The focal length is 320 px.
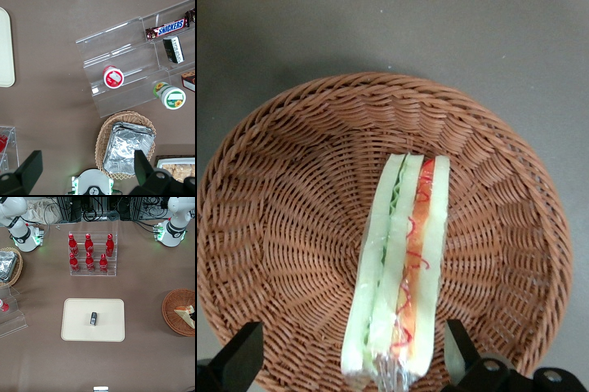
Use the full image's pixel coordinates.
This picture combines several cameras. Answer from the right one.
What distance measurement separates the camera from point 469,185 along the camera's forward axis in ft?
0.848

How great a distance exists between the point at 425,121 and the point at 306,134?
0.313ft

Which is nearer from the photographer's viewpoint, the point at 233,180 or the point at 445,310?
the point at 233,180

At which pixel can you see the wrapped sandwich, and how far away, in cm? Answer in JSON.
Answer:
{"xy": [400, 254], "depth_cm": 19.4}

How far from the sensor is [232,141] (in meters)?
0.233

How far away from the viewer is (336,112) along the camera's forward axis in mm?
237

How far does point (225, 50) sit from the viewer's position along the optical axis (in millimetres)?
273

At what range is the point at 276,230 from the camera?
0.286m

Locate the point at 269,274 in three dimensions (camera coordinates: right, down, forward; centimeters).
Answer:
(-11.6, 7.3, 29.8)

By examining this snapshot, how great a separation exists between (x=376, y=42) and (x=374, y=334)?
0.218m

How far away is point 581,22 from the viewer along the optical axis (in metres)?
0.241

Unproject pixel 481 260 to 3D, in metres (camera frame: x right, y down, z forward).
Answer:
(0.075, 0.055, 0.267)

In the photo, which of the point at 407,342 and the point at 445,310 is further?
the point at 445,310

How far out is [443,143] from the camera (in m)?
0.249

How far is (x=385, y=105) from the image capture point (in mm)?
230

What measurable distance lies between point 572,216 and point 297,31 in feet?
0.922

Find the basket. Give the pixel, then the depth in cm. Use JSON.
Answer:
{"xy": [274, 204], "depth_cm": 28.1}

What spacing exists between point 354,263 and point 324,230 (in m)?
0.040

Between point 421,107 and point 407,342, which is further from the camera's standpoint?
point 421,107
